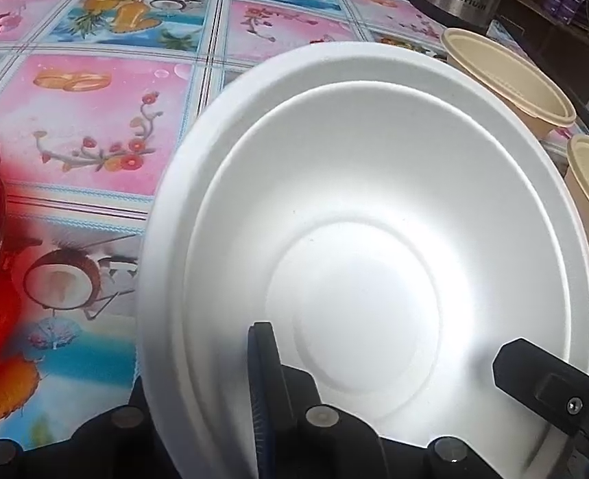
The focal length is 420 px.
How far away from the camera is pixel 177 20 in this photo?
0.320m

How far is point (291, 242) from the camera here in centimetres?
14.1

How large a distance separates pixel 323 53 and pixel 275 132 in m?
0.028

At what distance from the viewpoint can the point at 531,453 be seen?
0.370 ft

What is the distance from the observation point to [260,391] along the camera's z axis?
0.091 m

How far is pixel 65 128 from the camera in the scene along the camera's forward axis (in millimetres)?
209

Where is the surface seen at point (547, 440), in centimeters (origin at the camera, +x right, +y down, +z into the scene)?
(8.8, 6.7, 11.2)

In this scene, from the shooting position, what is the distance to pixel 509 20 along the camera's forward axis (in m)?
1.225

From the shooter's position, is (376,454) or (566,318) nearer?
(376,454)

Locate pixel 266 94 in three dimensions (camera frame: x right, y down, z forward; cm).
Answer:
(-0.7, -3.9, 10.9)

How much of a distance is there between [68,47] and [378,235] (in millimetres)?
261

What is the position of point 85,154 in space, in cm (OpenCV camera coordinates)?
(-10.9, -4.5, 20.1)

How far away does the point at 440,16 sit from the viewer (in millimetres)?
501

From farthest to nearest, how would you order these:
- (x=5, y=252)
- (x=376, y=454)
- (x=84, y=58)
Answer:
(x=84, y=58) > (x=5, y=252) > (x=376, y=454)

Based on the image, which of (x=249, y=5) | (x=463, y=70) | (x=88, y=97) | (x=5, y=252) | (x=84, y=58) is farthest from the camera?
(x=249, y=5)

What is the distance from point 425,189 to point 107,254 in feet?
0.434

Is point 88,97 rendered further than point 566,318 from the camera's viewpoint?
Yes

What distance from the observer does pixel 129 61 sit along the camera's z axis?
26.0cm

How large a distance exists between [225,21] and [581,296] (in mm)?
337

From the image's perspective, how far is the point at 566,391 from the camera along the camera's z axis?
10.5 centimetres

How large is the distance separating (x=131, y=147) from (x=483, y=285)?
18.5 cm

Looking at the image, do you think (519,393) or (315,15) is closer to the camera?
(519,393)

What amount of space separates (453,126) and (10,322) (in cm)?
18.2
